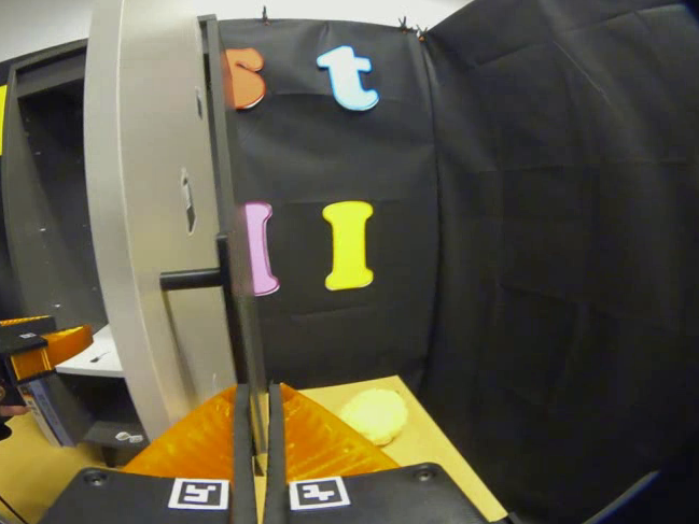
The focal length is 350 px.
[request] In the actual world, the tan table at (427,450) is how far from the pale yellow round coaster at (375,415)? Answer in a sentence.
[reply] I get 159 mm.
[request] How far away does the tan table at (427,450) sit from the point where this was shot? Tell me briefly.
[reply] Around 650 mm.
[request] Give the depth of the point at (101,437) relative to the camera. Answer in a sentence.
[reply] Its depth is about 468 mm.
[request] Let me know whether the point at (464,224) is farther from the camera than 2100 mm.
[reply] No.
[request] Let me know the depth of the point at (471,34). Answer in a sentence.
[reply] I'd say 874 mm.
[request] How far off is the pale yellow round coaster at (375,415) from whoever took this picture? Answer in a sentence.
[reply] The pale yellow round coaster at (375,415) sits about 679 mm away.
